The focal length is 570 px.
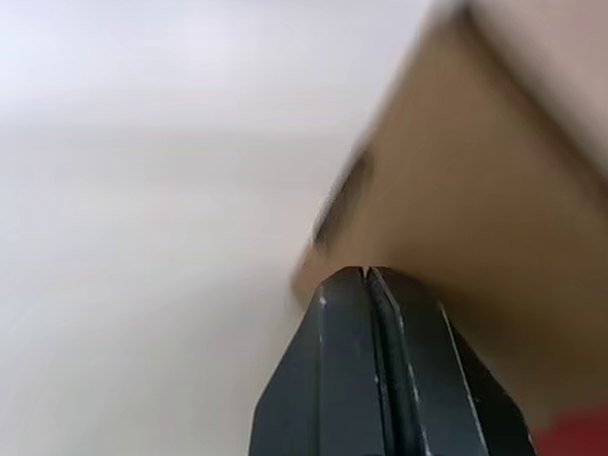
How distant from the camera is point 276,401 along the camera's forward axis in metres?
0.062

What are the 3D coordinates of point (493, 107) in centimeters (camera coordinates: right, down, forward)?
(2.2, -1.4, 6.6)

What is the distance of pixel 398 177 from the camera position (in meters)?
0.085

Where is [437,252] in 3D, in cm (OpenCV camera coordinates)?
(2.0, 0.4, 8.3)

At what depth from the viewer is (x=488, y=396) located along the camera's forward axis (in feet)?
0.203

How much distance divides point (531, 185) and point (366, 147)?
0.030 m

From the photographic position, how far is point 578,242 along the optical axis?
0.214ft

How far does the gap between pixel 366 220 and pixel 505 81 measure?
0.037 metres

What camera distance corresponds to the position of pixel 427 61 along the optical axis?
2.82 inches

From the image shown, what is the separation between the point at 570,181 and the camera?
63 millimetres

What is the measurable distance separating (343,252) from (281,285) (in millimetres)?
30

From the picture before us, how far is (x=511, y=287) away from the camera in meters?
0.075

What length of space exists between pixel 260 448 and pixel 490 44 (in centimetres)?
5.2

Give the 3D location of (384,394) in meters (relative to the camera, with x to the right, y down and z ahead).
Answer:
(0.009, 0.019, 0.063)

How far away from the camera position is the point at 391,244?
9.1cm

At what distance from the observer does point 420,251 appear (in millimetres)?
86
